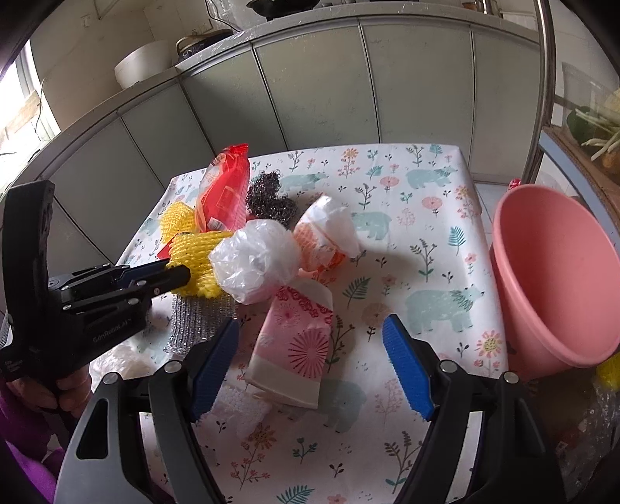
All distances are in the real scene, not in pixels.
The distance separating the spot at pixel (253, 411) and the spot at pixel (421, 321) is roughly 0.141 m.
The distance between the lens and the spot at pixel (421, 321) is 0.161 m.
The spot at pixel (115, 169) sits 0.553 m from the camera.
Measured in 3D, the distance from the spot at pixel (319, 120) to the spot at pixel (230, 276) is 0.883 m.
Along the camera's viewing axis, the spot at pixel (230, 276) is 0.153 m out.
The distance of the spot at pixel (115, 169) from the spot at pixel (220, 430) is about 0.829 m.
